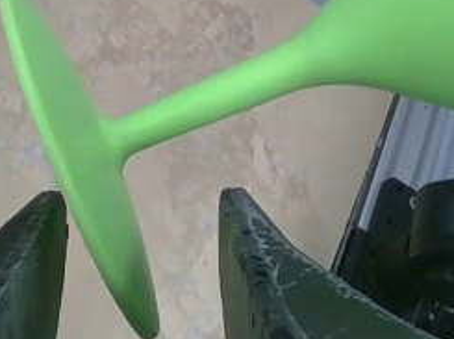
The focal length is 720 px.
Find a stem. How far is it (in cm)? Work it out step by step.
Location: (286, 67)
Endpoints: (116, 132), (310, 58)
Size in pixels = sqrt((310 - 116)^2 + (132 - 58)^2) = 208 px
Physical size ≈ 4.1 cm
Distance from the camera = focal length * physical size / size in pixels = 720 * 4.1 / 208 = 14.2 cm
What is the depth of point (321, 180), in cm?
70.7
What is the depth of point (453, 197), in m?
0.575
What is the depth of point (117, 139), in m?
0.142
